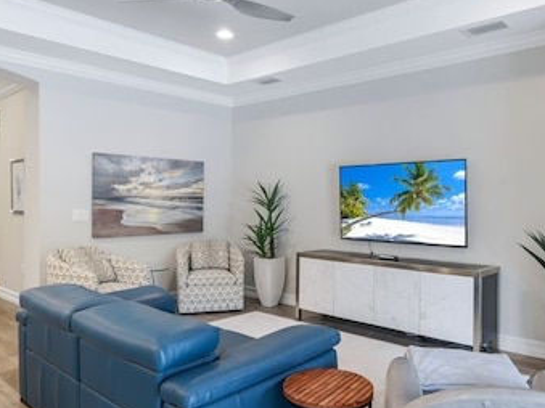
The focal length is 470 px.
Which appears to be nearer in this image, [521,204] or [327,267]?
[521,204]

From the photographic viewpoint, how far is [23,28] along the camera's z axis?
4.25 m

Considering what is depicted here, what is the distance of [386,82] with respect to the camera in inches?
199

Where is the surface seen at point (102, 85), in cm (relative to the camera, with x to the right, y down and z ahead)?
(-193, -135, 547)

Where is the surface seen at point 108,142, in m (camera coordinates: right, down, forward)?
(-1.88, -0.71, 5.52)

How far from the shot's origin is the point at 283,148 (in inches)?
240

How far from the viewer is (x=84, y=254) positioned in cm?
506

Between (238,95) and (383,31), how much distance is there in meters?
2.57

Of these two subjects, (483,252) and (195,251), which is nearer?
(483,252)

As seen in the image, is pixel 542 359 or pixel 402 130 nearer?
pixel 542 359

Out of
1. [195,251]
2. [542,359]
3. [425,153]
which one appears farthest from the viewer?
[195,251]

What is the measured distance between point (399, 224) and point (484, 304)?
1.17m

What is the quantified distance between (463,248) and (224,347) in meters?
2.68

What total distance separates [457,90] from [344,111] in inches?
52.7

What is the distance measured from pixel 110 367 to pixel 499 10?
3639mm

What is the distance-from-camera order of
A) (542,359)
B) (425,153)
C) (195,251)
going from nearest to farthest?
(542,359) < (425,153) < (195,251)

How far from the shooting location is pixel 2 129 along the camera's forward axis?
263 inches

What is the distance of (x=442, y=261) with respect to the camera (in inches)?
178

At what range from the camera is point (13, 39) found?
437cm

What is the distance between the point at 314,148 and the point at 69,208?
112 inches

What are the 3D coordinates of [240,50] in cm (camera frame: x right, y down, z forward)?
(-36, -178, 550)

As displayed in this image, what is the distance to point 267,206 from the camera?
6.08 meters

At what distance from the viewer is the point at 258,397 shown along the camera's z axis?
2.11 m
